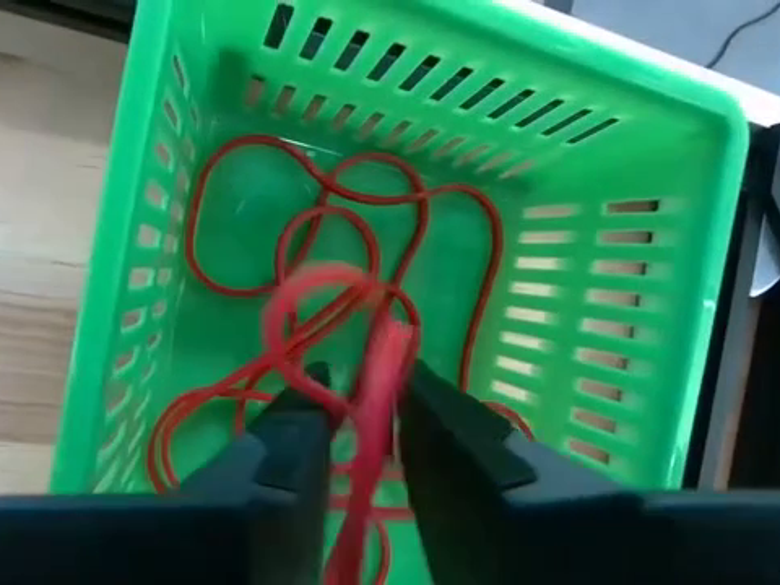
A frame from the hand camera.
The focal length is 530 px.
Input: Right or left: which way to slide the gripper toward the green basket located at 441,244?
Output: Right
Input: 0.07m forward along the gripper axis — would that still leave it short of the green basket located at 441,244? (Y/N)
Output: N
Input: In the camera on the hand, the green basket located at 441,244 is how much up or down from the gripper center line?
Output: 0.017m up
